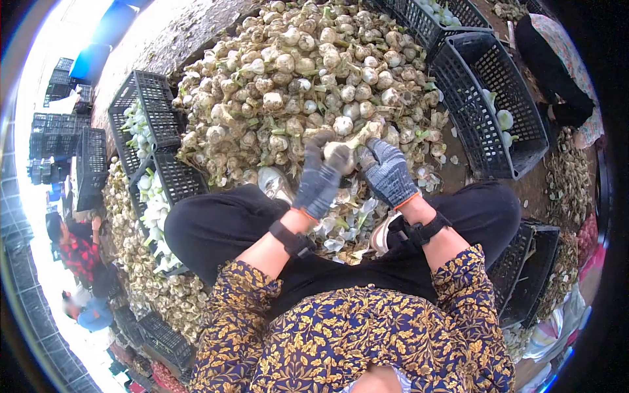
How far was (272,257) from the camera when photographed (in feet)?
0.963

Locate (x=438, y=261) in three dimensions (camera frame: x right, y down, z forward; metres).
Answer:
(0.207, 0.100, 0.246)

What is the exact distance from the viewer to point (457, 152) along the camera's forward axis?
0.560 m

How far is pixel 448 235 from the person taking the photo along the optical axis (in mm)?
240

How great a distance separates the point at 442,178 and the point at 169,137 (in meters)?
1.065

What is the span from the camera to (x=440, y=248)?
0.800 feet

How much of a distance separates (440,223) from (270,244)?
0.258 metres

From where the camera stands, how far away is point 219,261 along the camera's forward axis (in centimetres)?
29.4

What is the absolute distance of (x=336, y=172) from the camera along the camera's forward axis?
0.926 ft

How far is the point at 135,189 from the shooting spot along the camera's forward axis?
2.115 ft

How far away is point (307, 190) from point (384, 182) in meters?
0.112

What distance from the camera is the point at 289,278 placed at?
37.1 centimetres

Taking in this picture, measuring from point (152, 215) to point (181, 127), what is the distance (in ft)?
1.391

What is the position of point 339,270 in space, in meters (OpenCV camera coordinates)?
(0.074, 0.154, 0.390)

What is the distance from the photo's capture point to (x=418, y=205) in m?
0.259

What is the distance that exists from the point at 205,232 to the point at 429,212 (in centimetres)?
33.9

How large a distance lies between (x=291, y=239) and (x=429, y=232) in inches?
8.25

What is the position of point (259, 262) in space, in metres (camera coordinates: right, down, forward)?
(-0.067, 0.099, 0.285)
